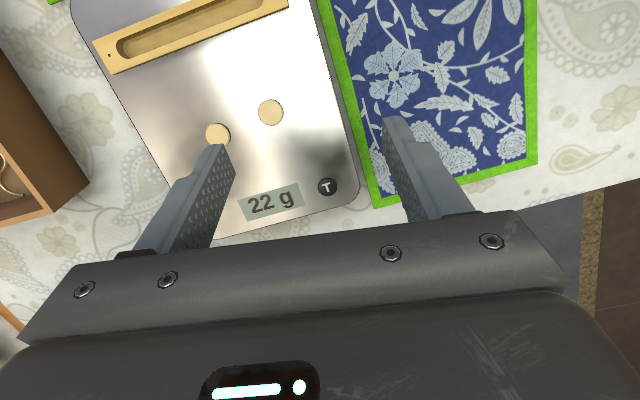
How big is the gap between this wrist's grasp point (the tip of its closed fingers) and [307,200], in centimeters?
11.8

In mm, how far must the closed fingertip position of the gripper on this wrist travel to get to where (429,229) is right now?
98

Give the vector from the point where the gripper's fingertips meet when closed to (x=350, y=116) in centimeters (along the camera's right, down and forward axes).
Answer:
(3.5, -4.5, 9.9)

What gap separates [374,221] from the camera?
297mm

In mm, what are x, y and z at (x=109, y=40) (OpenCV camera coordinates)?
(-148, -112, 199)

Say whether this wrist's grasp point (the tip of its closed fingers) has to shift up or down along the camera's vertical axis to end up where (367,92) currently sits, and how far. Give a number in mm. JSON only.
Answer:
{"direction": "up", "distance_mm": 63}

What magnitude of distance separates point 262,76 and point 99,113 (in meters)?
0.158

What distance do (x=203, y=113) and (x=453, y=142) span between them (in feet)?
0.718

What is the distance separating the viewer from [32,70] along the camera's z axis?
23.9 centimetres

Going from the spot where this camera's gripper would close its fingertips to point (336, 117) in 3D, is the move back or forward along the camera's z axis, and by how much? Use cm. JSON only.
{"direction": "forward", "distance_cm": 8.2}

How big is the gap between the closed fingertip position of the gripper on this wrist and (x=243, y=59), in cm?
11.3

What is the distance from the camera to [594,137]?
0.840 ft

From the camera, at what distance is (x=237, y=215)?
0.894 feet

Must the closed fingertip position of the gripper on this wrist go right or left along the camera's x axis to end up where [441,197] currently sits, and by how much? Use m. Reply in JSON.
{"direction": "right", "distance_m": 0.046}

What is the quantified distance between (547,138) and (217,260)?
0.307 meters

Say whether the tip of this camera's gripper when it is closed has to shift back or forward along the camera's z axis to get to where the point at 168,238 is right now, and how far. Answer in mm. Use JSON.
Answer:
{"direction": "back", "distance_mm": 54}

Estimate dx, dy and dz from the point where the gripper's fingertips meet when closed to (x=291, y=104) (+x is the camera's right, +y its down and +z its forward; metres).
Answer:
(-0.015, -0.049, 0.078)

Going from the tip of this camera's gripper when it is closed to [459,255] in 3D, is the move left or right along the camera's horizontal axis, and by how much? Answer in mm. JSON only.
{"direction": "right", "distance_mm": 36}

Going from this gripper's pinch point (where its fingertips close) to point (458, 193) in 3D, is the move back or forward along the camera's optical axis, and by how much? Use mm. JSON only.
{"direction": "back", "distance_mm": 61}

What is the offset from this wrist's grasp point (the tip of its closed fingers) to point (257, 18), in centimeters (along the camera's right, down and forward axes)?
(-3.4, -9.6, 4.3)
